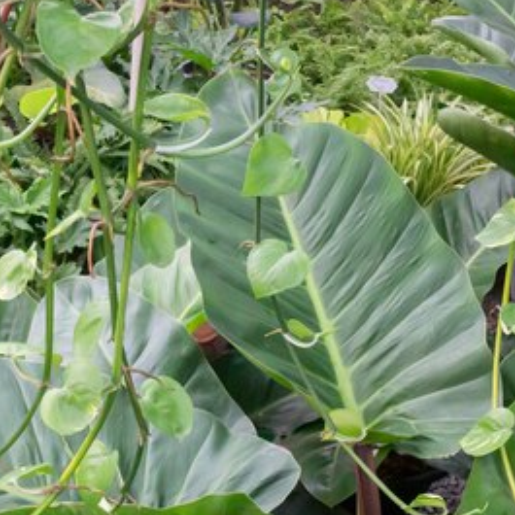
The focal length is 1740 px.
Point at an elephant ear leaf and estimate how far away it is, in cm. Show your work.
Position in the image: (344, 292)
Edge pixels: (220, 156), (469, 424)
Size in the image = sqrt((469 - 220)^2 + (424 - 156)^2) = 366 px
Real size ≈ 42.8 cm
Depth = focal length * real size / size in the image = 1740 * 42.8 / 366 = 203.5 cm
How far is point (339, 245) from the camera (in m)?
2.068
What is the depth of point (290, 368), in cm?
200.7
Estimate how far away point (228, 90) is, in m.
2.142
